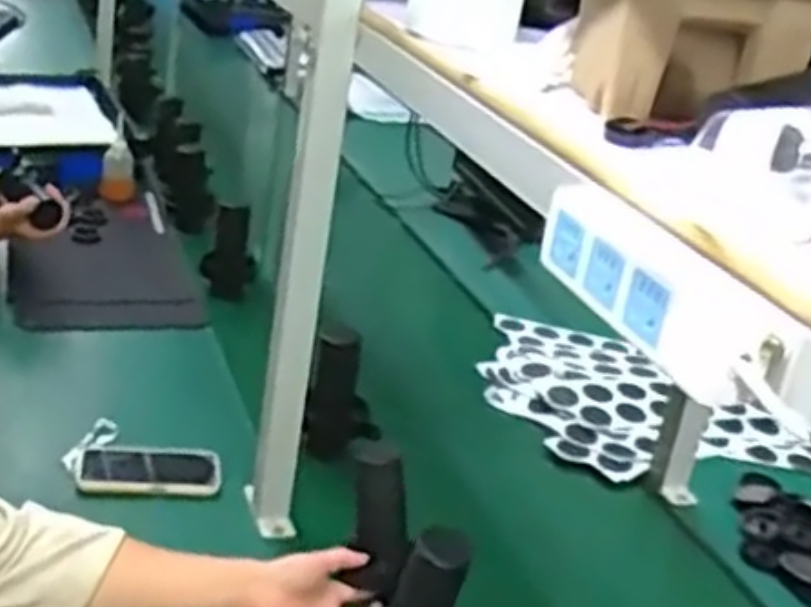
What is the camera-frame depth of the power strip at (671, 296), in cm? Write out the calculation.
Opposite edges: (551, 198), (759, 347)
Actual span across the view: about 13.6 cm
Span in pixels = sqrt((759 - 551)^2 + (347 - 198)^2) = 256 px
Focal length: about 1090 px
Distance from the camera = focal length * actual span / span in pixels = 1090 * 13.6 / 256 = 57.9 cm
